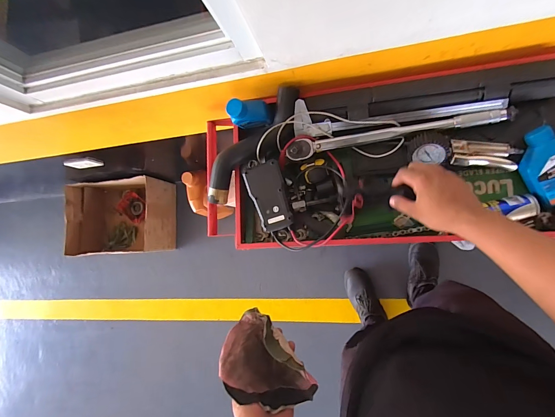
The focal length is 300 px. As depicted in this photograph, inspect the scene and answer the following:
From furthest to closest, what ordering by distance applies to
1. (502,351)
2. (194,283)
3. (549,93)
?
(194,283)
(549,93)
(502,351)

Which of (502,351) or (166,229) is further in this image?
(166,229)

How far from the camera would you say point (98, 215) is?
5.151 feet

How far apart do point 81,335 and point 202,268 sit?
74.4cm

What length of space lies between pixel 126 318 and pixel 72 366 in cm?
47.7

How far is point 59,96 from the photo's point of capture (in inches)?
28.12

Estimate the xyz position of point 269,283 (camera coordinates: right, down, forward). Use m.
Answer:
(-0.042, 0.380, 1.541)

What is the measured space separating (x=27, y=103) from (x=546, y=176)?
1074 mm

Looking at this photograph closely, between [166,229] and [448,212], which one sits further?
[166,229]

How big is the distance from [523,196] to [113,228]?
1.704 meters

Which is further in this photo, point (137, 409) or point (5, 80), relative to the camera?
point (137, 409)

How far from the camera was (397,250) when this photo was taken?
50.89 inches

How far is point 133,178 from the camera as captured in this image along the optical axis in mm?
1402

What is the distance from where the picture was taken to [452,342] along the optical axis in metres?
0.416

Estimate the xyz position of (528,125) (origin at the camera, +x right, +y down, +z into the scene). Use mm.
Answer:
(481, -159, 583)

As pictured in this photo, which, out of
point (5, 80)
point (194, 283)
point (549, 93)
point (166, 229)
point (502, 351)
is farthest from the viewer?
point (194, 283)

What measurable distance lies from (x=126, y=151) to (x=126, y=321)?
2.950 feet

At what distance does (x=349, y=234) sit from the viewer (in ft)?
2.194

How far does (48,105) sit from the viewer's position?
0.714m

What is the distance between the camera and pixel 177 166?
5.017ft

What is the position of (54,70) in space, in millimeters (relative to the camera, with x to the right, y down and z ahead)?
(-491, -304, 670)

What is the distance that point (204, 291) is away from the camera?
1.636 m

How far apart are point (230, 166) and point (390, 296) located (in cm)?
99.6
